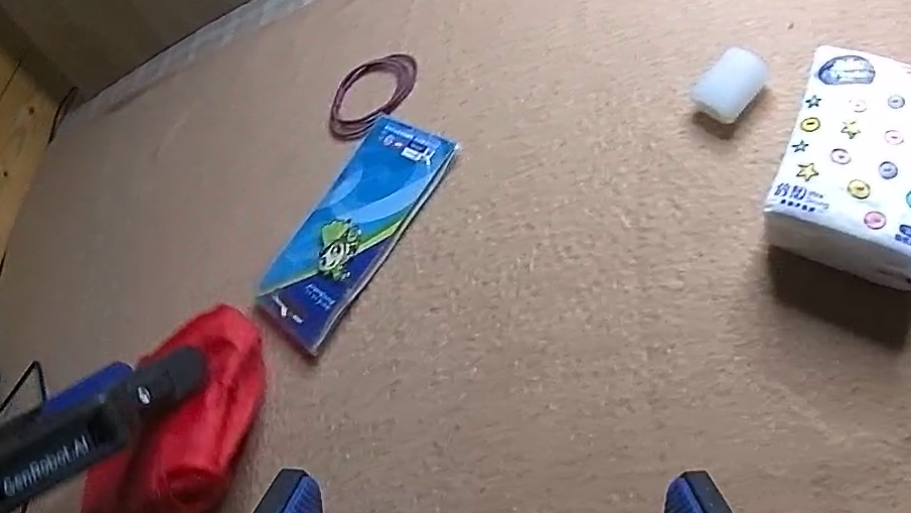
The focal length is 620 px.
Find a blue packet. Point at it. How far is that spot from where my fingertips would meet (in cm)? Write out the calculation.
Where the fingertips would meet: at (495, 490), depth ≈ 12.9 cm
Blue packet: at (389, 175), depth ≈ 27.7 cm
Ahead = object depth - fingertip depth = 27.7 - 12.9 = 14.8 cm
Right of the fingertips ≈ -4.7 cm
Down from the fingertips ≈ -10.2 cm
Distance = √(ahead² + right² + down²) = √(14.8² + (-4.7)² + (-10.2)²) = 18.6 cm
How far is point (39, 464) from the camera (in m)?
0.161
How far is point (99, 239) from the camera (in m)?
0.416
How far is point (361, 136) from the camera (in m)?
0.304
